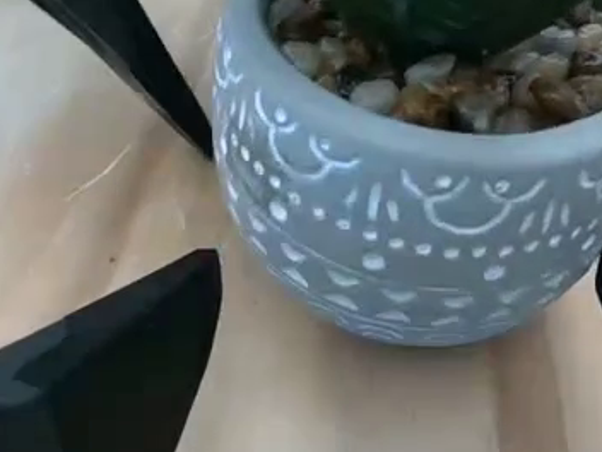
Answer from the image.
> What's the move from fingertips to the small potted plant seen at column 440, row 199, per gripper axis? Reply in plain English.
The arm brings its fingertips to the small potted plant seen at column 440, row 199 by translating the gripper 1mm right, 24mm up and 17mm back.
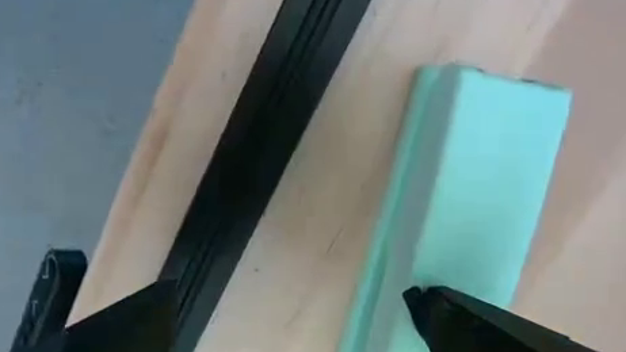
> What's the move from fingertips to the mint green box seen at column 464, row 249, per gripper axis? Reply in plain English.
The arm brings its fingertips to the mint green box by translating the gripper 36mm right, 16mm up and 5mm back.
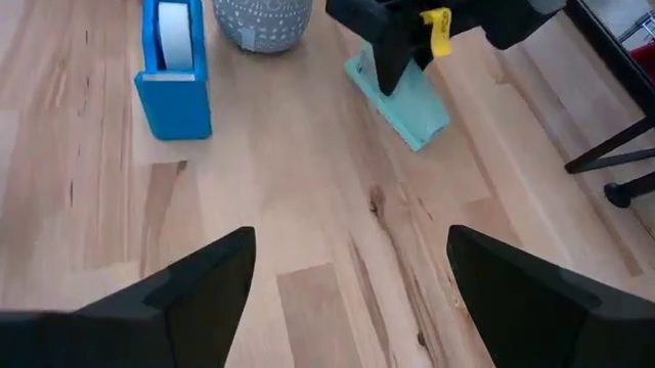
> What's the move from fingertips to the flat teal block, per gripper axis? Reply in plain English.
The arm brings its fingertips to the flat teal block by translating the gripper 57mm right, 28mm up and 240mm forward.
